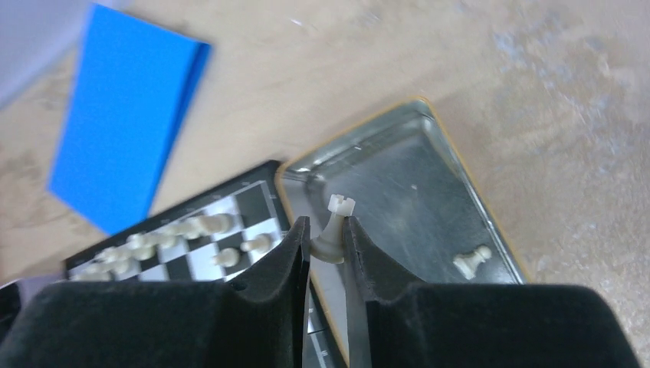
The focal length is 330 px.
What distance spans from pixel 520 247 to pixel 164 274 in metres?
0.299

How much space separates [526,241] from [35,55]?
579mm

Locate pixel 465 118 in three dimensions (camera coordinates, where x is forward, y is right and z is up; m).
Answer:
(0.243, 0.098, 0.052)

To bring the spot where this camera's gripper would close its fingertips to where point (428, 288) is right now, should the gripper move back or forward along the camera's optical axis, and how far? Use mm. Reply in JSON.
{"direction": "back", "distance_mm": 116}

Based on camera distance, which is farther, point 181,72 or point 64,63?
point 64,63

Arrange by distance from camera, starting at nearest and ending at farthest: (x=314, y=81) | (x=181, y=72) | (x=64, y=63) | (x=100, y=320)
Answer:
(x=100, y=320) < (x=314, y=81) < (x=181, y=72) < (x=64, y=63)

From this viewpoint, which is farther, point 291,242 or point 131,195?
point 131,195

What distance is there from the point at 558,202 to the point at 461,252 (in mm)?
71

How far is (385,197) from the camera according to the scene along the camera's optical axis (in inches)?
10.13

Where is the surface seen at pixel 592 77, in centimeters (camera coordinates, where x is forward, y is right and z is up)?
(21.7, 17.2, 7.4)

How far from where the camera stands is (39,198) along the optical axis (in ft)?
1.330

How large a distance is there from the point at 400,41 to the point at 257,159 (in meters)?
0.156

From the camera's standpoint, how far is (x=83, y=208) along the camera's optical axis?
37.2cm

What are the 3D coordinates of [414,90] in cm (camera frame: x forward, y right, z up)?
(25.6, 6.4, 7.7)

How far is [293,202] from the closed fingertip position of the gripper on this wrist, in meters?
0.122

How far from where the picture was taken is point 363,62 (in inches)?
10.69

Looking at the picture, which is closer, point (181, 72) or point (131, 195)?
point (181, 72)

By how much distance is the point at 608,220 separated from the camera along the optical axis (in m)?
0.209

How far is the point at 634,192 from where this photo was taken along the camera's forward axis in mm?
206

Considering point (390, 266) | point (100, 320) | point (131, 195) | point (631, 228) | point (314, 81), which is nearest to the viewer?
point (100, 320)

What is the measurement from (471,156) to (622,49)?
112 millimetres

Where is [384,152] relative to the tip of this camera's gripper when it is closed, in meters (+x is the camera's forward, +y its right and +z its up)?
(0.109, 0.043, 0.044)

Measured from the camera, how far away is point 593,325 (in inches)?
1.23

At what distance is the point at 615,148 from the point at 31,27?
1.914 feet

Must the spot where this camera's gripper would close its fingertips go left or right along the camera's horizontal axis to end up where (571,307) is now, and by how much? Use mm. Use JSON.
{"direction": "right", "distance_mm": 25}

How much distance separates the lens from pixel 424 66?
0.255 meters

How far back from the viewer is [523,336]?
0.101 feet
